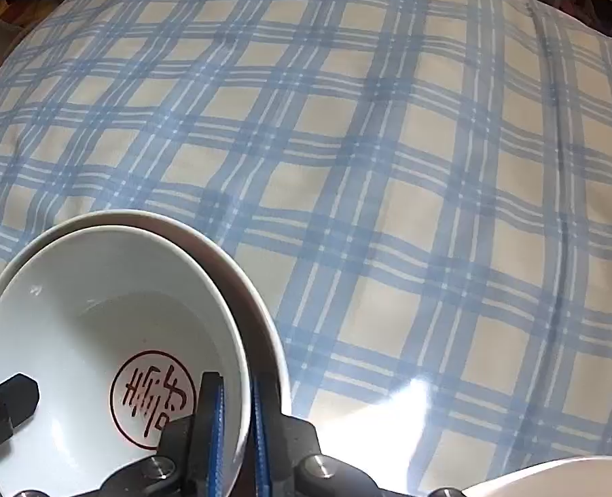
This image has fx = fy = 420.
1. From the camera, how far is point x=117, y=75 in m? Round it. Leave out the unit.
0.26
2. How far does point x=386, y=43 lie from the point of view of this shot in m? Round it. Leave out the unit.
0.25
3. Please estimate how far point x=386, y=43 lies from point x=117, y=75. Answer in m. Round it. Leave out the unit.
0.19
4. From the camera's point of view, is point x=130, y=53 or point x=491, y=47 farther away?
point x=130, y=53
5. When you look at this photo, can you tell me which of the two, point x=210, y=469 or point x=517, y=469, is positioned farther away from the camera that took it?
point x=517, y=469
